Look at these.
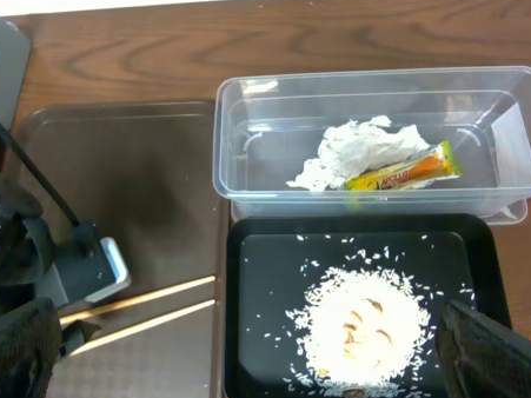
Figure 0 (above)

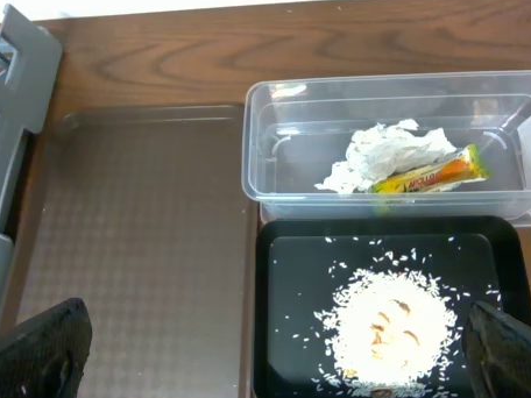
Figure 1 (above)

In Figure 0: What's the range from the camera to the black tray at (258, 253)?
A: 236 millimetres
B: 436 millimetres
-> B
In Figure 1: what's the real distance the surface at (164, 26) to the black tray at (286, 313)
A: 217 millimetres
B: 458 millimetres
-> B
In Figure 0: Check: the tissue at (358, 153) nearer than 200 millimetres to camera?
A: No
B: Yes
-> A
